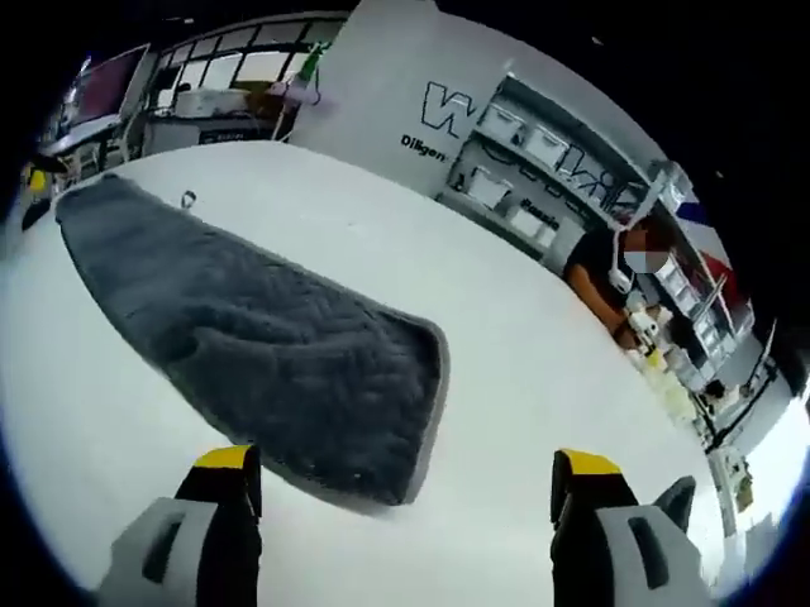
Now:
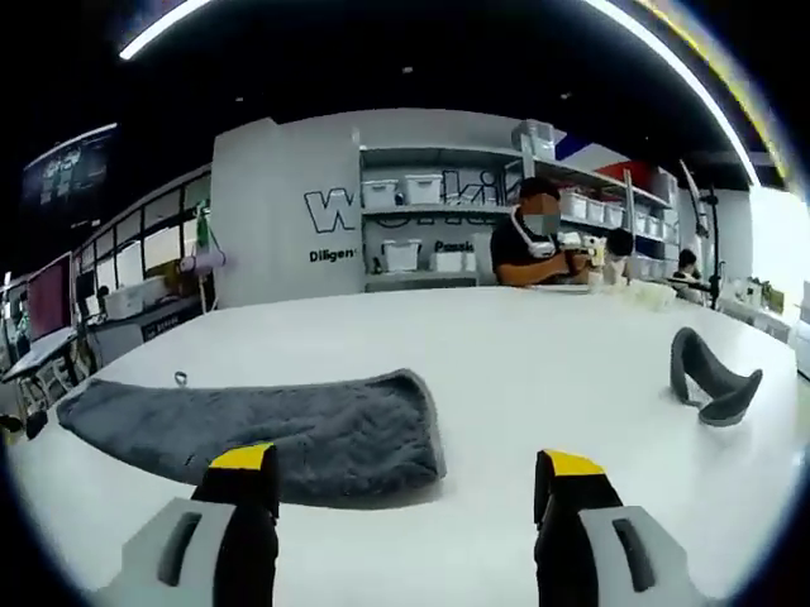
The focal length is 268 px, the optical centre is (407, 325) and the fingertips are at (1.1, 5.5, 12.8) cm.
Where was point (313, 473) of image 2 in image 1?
[265, 414]
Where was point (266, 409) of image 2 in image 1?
[253, 281]
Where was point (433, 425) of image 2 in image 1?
[432, 426]
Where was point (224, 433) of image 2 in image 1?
[192, 290]
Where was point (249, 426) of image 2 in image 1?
[224, 300]
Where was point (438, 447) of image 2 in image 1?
[423, 463]
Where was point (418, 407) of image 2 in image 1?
[425, 385]
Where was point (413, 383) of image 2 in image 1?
[435, 349]
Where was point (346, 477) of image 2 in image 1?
[299, 441]
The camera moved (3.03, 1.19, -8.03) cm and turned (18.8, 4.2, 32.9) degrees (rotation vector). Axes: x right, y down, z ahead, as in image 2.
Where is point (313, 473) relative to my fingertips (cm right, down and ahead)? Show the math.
Same point in image 1: (265, 414)
Lens distortion: significant, but it mostly cancels in the depth
Corrected for the turn = (265, 414) rotated by (-18.8, -4.2, -32.9) degrees = (323, 627)
Shift in y = 627 - 473 = 154 px
Pixels from centre = 627 - 325 = 302 px
Depth = (focal length * move down - pixels from centre * move ahead) / shift = (268 * 1.19 - 302 * (-8.03)) / 154 = (318.92 - (-2425.06)) / 154 = 2743.98 / 154 = 17.8 cm
Right of the camera ≈ -7.4 cm
Down from the camera ≈ 11.6 cm
Offset = (right, down, depth) - fingertips = (-7.4, 11.6, 17.8) - (1.1, 5.5, 12.8) = (-8.5, 6.1, 5.0) cm
Between the fingers? no
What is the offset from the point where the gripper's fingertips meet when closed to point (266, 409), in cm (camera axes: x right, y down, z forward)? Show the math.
Same point in image 1: (253, 281)
Lens distortion: too large to triangulate
Depth ≈ 26.7 cm
Right of the camera ≈ -16.2 cm
Down from the camera ≈ 9.6 cm
Offset = (right, down, depth) - fingertips = (-16.2, 9.6, 26.7) - (1.1, 5.5, 12.8) = (-17.3, 4.1, 13.9) cm
Between the fingers? no
